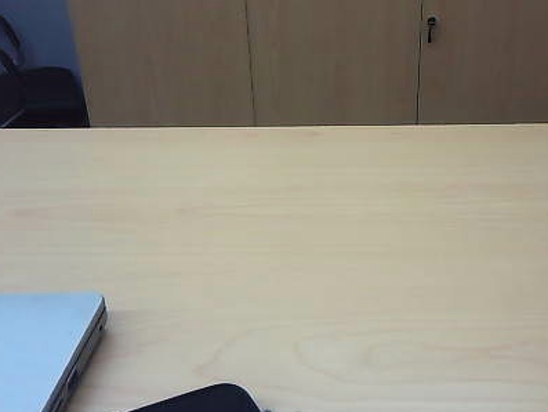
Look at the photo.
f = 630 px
Prompt: Estimate the camera's range to the surface at x=93, y=397. Answer in inches. Roughly is fine.
Response: About 14 inches

Prompt: closer one? the surface at x=199, y=4 / the surface at x=58, y=296
Response: The surface at x=58, y=296

Prompt: From the camera's point of view, is the surface at x=475, y=403 or the surface at x=75, y=138 farther away?
Response: The surface at x=75, y=138

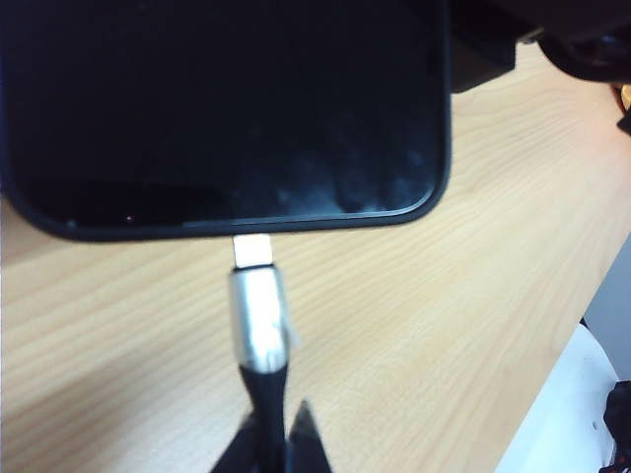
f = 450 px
Prompt: Estimate the camera's range to the surface at x=495, y=350. Answer in inches. Roughly is fine.
Response: About 11 inches

Prompt: closer one? the surface at x=527, y=289 / the surface at x=418, y=439
Response: The surface at x=418, y=439

Prompt: From the camera's point of view, is the surface at x=215, y=427 or the surface at x=583, y=404 farther away?
Response: The surface at x=583, y=404

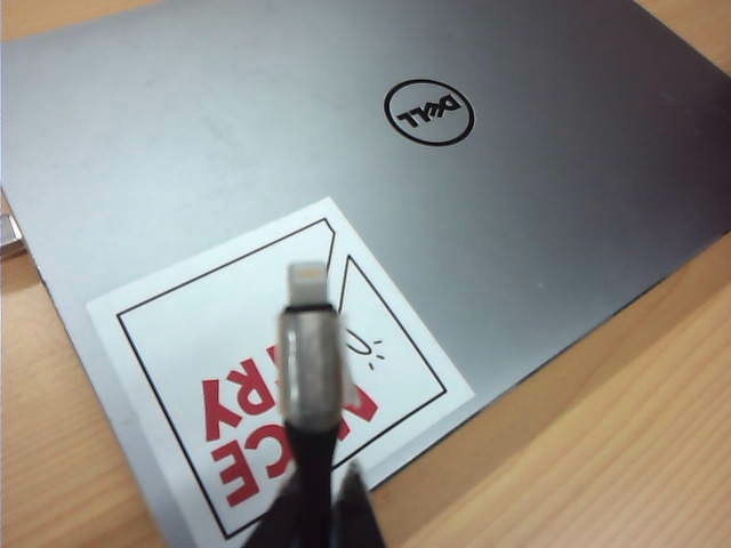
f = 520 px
Prompt: Estimate the camera's range to the surface at x=185, y=515. Answer in inches. Roughly is fine.
Response: About 5 inches

Prompt: closer one? the surface at x=153, y=22 / the surface at x=458, y=394
Response: The surface at x=458, y=394

Prompt: From the camera's point of view, is the surface at x=26, y=488 or the surface at x=80, y=187 farther away?
Response: The surface at x=80, y=187

